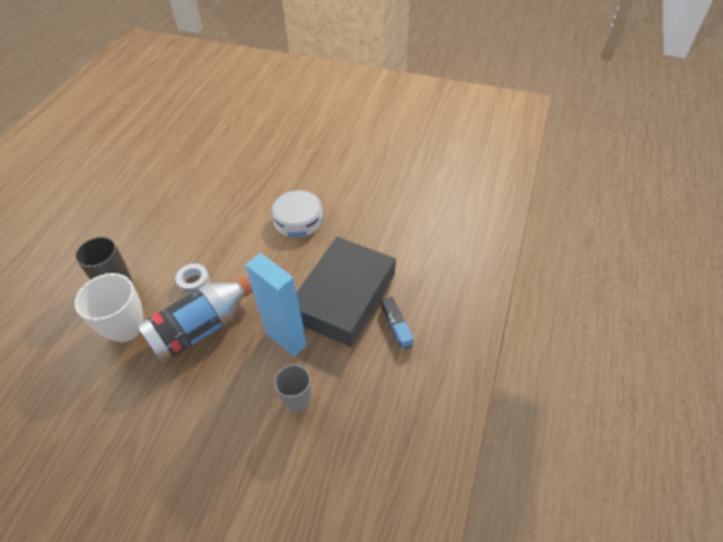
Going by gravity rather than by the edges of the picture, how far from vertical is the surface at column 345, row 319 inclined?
approx. 89 degrees
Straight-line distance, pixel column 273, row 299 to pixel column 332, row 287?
approx. 137 millimeters
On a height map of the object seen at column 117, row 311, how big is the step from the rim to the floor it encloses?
approx. 79 millimeters
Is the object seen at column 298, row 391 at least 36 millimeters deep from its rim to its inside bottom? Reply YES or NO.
YES
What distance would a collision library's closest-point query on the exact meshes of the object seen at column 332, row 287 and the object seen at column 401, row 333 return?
approx. 8 millimeters
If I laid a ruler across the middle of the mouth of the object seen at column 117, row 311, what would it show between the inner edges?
approx. 74 millimeters
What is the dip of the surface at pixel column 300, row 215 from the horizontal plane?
approx. 2 degrees
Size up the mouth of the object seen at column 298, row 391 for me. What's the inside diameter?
approx. 43 millimeters
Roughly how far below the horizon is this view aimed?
approx. 52 degrees
